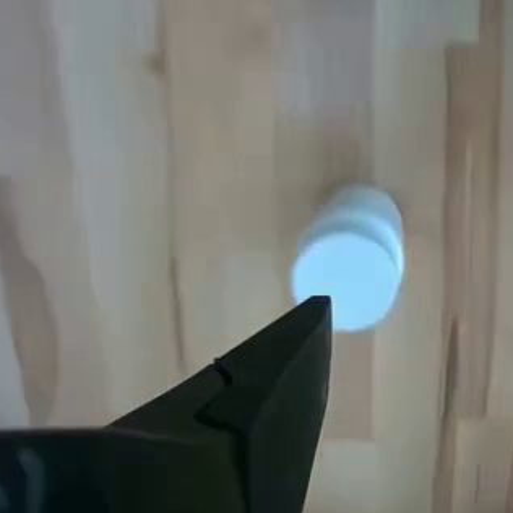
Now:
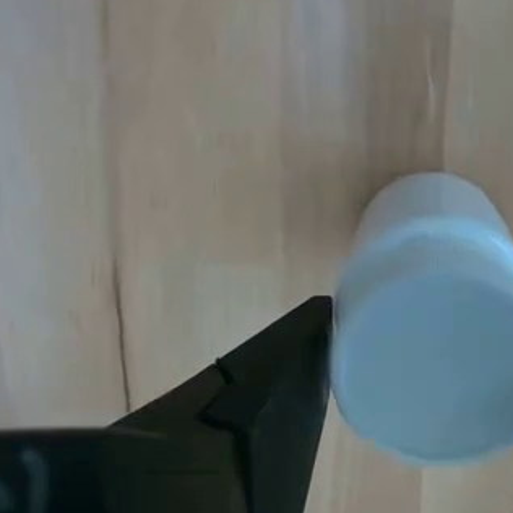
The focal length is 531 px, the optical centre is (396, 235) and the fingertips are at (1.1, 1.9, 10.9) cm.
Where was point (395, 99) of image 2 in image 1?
[341, 145]
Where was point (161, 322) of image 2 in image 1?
[201, 292]
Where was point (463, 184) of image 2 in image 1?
[381, 196]
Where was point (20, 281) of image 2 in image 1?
[113, 269]
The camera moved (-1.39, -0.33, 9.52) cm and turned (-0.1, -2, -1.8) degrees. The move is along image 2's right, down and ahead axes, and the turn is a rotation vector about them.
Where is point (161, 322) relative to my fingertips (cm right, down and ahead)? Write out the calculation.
Same point in image 1: (201, 292)
Lens distortion: small
Without the rotation = (201, 292) rotated by (0.1, 2, 1.8) degrees = (220, 285)
Parallax in x = 220 - 161 = 59 px
Pixels from centre = 220 - 396 = -176 px
Depth = (focal length * move right - pixels from centre * move ahead) / parallax = (531 * (-1.39) - (-176) * 9.52) / 59 = (-738.09 - (-1675.52)) / 59 = 937.43 / 59 = 15.9 cm
Right of the camera = (x - centre x) * depth / focal length = (161 - 396) * 15.9 / 531 = -7.0 cm
Down from the camera = (y - centre y) * depth / focal length = (322 - 235) * 15.9 / 531 = 2.6 cm
From the fingertips = (right, down, depth) - fingertips = (-7.0, 2.6, 15.9) - (1.1, 1.9, 10.9) = (-8.1, 0.7, 5.0) cm
Between the fingers? no
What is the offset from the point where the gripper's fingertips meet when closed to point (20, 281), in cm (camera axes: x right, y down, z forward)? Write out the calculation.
Same point in image 1: (113, 269)
Lens distortion: small
Without the rotation = (113, 269) rotated by (0.1, 2, 1.8) degrees = (136, 259)
Parallax in x = 136 - 20 = 116 px
Pixels from centre = 136 - 396 = -260 px
Depth = (focal length * move right - pixels from centre * move ahead) / parallax = (531 * (-1.39) - (-260) * 9.52) / 116 = (-738.09 - (-2475.2)) / 116 = 1737.11 / 116 = 15.0 cm
Right of the camera ≈ -10.8 cm
Down from the camera ≈ 1.3 cm
From the fingertips = (right, down, depth) - fingertips = (-10.8, 1.3, 15.0) - (1.1, 1.9, 10.9) = (-11.9, -0.6, 4.1) cm
Between the fingers? no
